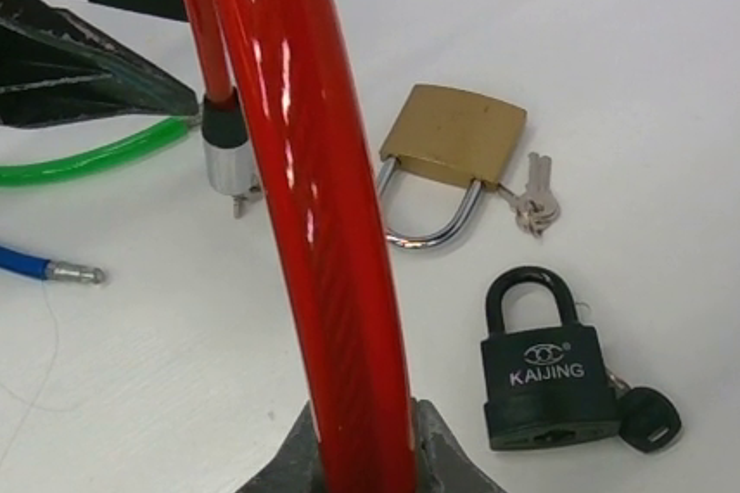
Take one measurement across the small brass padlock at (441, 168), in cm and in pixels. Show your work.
Physical size ≈ 6.2 cm
Edge pixels: (386, 141), (485, 190)
Size in the image = √((485 − 386)² + (190 − 141)²) = 110 px
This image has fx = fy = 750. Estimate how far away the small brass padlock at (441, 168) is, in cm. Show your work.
Depth = focal length × physical size / size in the image = 750 × 6.2 / 110 = 42.3 cm
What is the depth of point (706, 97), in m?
0.405
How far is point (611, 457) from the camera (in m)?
0.330
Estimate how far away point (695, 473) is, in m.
0.322
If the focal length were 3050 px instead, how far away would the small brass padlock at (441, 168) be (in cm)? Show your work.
Depth = focal length × physical size / size in the image = 3050 × 6.2 / 110 = 171.9 cm
